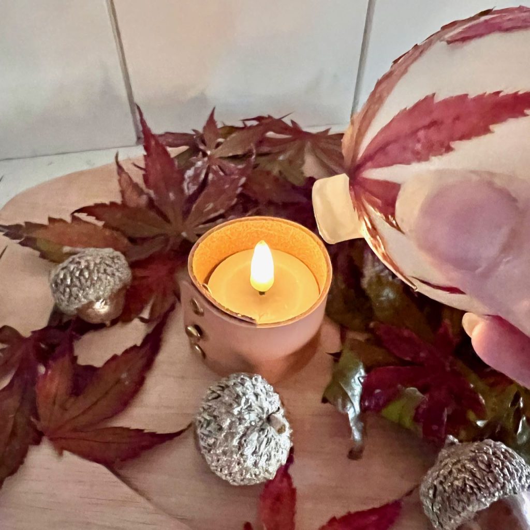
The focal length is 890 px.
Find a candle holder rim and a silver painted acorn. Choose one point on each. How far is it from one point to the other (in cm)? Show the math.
Candle holder rim: at (248, 319), depth ≈ 25.9 cm
Silver painted acorn: at (243, 429), depth ≈ 25.5 cm
Offset across the image ≈ 3.1 cm
Depth offset = 25.9 - 25.5 = 0.4 cm
Straight-line distance = √(offset across the image² + depth offset²) = √(3.1² + 0.4²) = 3.1 cm
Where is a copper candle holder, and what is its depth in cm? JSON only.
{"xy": [242, 331], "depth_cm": 26.2}
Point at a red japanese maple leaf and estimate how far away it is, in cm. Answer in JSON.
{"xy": [96, 401], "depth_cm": 27.5}
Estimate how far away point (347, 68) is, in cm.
36.5
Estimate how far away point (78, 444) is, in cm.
26.8
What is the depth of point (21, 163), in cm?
37.6
